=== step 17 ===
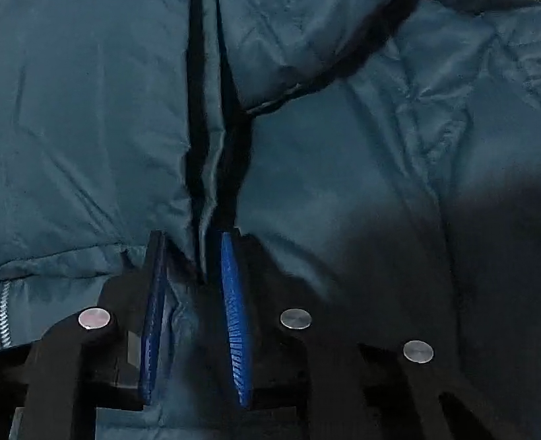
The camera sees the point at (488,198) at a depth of 4.9 in.
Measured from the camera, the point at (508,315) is 4.6 in away.
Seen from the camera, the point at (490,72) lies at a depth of 4.9 in.
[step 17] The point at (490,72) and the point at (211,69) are 4.0 in apart.
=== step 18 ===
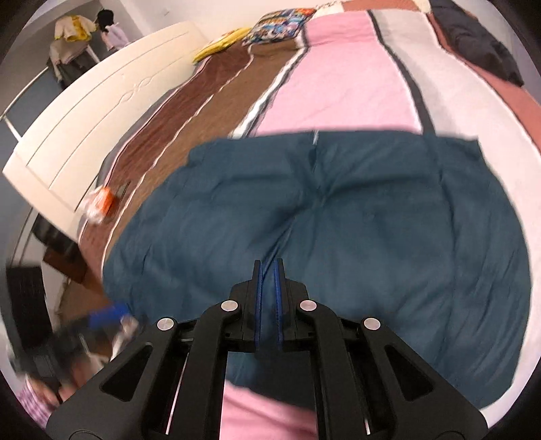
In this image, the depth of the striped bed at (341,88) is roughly 16.6 in.
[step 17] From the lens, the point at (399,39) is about 5.7 in away.
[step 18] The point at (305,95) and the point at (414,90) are 11.2 in apart.
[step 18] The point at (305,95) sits 18.0 in from the camera.
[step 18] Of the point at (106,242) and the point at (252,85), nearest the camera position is the point at (106,242).
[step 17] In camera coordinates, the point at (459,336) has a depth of 5.0 in.
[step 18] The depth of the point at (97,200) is 20.2 in.
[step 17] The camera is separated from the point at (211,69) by 4.7 in.
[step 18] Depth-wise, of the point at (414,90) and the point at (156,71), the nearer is the point at (414,90).
